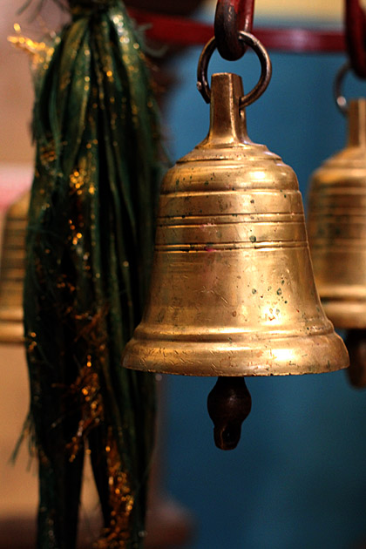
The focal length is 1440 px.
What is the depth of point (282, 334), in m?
0.497
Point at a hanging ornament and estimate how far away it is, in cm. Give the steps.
Position in the image: (231, 265)
Edge pixels: (234, 446), (241, 31)
Size in pixels = sqrt((241 - 234)^2 + (446 - 31)^2) = 415 px
Actual size ≈ 14.6 cm
Distance = focal length * actual size / size in pixels = 1440 * 14.6 / 415 = 50.7 cm
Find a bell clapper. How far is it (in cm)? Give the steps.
Position in the image: (228, 410)
Edge pixels: (225, 449), (232, 377)
Size in pixels = sqrt((232 - 225)^2 + (449 - 377)^2) = 72 px
Actual size ≈ 2.5 cm
Distance = focal length * actual size / size in pixels = 1440 * 2.5 / 72 = 50.0 cm
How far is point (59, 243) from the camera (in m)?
0.578
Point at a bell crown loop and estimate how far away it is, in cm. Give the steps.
Position in the image: (263, 67)
Edge pixels: (197, 72), (271, 66)
Size in pixels = sqrt((271 - 197)^2 + (72 - 66)^2) = 74 px
Actual size ≈ 2.6 cm
Distance = focal length * actual size / size in pixels = 1440 * 2.6 / 74 = 50.6 cm
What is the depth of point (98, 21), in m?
0.596
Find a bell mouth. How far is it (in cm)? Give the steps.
Position in the image: (238, 355)
Edge pixels: (123, 358), (346, 355)
Size in pixels = sqrt((346 - 123)^2 + (358 - 355)^2) = 223 px
Actual size ≈ 7.6 cm
Distance = focal length * actual size / size in pixels = 1440 * 7.6 / 223 = 49.1 cm
